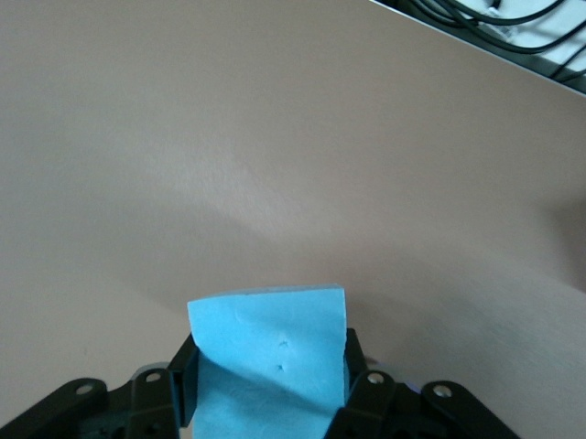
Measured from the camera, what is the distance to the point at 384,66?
267 millimetres

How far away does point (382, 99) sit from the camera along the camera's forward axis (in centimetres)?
26.6

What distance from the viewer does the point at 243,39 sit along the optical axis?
27.6cm

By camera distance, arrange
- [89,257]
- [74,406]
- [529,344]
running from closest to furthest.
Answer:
[74,406], [529,344], [89,257]

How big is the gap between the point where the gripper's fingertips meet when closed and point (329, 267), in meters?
0.11

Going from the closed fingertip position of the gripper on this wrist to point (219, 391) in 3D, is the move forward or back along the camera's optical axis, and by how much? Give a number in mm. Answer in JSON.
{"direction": "back", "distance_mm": 28}

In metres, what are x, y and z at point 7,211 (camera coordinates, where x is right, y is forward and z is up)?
(-0.234, 0.286, 0.010)

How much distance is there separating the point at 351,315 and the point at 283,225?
0.275 ft

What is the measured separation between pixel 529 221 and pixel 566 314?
70mm

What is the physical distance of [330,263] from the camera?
0.26m

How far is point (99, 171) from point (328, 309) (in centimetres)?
23.5

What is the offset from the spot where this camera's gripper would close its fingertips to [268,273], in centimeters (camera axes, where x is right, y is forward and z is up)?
(-1.0, 10.3, 2.5)

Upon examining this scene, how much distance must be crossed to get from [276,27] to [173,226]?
17.4 centimetres

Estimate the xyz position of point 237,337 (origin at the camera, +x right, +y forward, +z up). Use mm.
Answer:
(-22, 136, -44)

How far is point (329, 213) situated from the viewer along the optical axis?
0.872 feet

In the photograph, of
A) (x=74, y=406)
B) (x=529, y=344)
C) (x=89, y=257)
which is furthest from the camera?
(x=89, y=257)

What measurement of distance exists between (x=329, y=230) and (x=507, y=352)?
0.15 meters

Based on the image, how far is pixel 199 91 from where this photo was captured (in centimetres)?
27.7

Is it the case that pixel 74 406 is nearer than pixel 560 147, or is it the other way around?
pixel 74 406

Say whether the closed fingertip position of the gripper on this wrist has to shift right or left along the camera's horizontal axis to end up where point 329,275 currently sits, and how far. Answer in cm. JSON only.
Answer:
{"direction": "right", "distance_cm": 3.5}

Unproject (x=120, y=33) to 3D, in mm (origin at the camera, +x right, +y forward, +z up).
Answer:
(-142, 284, 154)

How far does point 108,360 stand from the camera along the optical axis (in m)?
0.28

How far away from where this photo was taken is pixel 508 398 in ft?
0.82

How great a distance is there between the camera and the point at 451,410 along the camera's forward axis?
0.318 ft

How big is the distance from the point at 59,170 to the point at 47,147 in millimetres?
22

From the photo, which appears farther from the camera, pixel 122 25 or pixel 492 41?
pixel 122 25

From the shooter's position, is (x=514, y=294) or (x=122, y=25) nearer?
(x=514, y=294)
